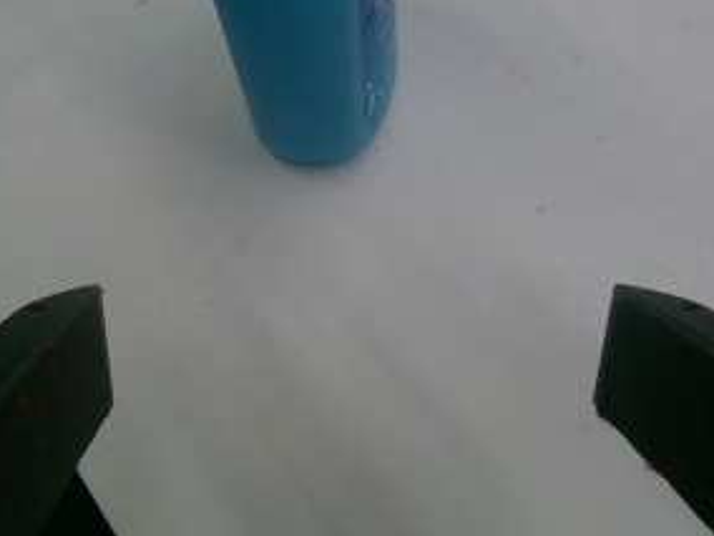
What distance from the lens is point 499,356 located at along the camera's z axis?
193mm

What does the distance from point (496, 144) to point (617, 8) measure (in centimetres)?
8.1

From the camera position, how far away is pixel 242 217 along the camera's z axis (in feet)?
0.736

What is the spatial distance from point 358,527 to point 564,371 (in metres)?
0.086

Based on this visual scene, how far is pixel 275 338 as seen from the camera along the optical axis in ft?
0.669

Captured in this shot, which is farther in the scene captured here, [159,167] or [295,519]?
[159,167]

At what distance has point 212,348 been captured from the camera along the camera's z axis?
20.5 centimetres

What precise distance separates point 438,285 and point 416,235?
0.022 meters

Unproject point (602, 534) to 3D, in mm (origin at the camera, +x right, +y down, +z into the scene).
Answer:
(73, 81, 171)

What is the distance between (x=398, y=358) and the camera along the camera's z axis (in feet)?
0.645

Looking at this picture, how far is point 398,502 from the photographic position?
179mm

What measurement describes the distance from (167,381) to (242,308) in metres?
0.040

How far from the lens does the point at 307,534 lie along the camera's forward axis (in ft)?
0.584

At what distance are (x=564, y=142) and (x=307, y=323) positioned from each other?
121mm

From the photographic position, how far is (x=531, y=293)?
200 millimetres

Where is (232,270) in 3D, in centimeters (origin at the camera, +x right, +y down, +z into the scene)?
(-5.0, 0.1, 21.6)

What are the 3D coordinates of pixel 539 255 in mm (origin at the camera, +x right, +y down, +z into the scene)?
(65, -4, 205)

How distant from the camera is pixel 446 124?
0.229m

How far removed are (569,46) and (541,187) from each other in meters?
0.066
